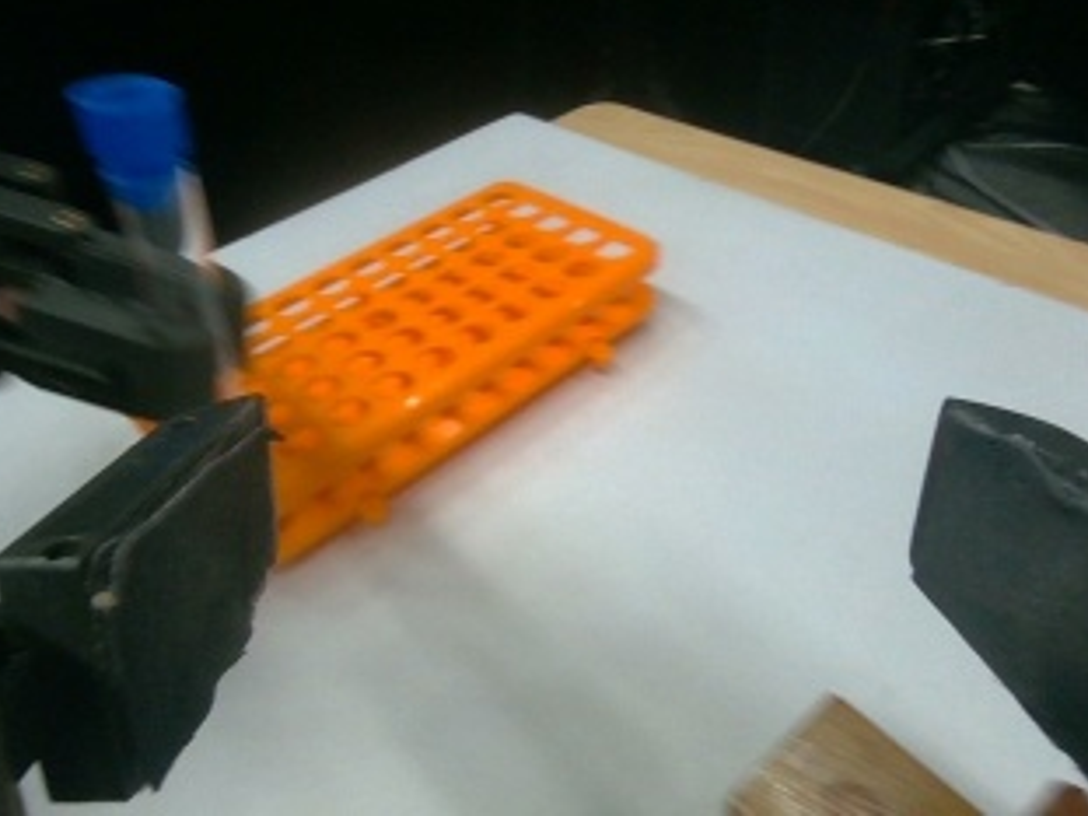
> Horizontally in the photo, is the path from the blue cap at 127,106 to the orange rack at 432,330 to the right or to the left?
Right
> Picture-wise, does getting the orange rack at 432,330 to the blue cap at 127,106 require moving it down or up?
Up
> Look at the orange rack at 432,330. Is the blue cap at 127,106 farther from the camera than that, or closer?
Closer
